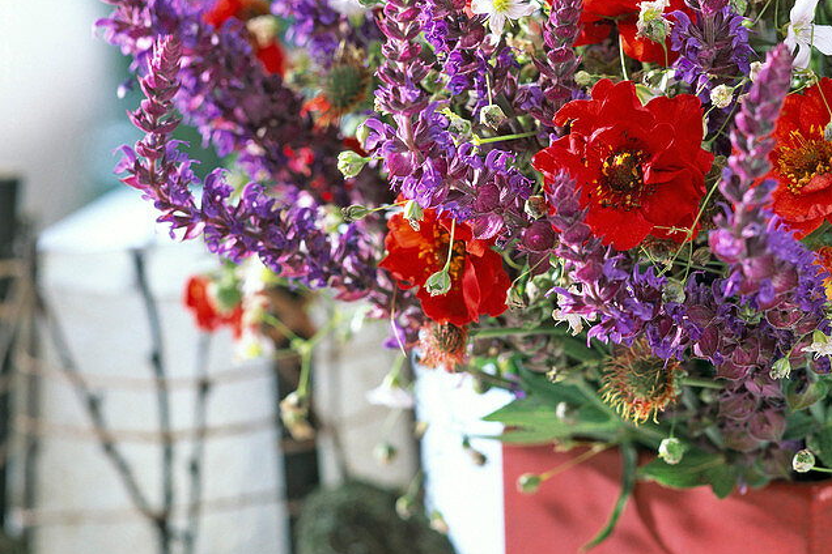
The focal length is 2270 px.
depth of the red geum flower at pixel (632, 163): 500 mm
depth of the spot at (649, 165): 496 mm
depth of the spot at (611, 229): 498 mm
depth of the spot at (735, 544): 589 mm
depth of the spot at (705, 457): 582 mm
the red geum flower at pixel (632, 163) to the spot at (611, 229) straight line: 15 mm
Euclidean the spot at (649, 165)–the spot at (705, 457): 115 mm
